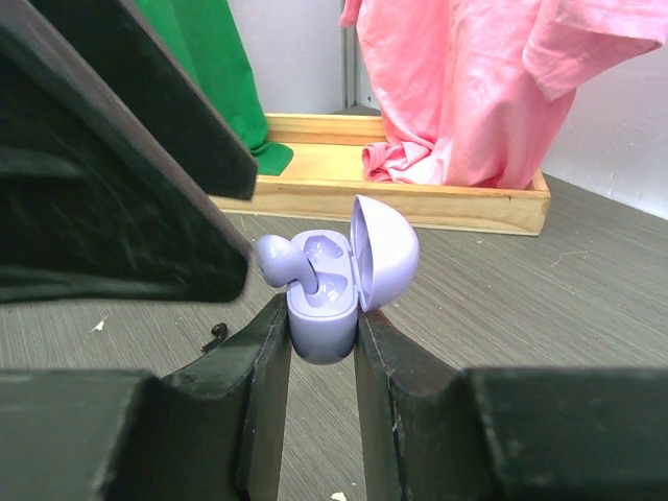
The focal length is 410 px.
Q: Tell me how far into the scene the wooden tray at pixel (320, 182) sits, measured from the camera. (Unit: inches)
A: 19.6
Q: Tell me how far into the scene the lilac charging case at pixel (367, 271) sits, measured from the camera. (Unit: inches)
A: 4.5
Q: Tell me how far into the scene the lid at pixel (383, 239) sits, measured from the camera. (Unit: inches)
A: 4.4
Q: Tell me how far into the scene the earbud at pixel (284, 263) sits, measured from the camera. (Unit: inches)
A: 4.6
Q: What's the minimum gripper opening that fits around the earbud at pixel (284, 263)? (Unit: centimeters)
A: 1.6
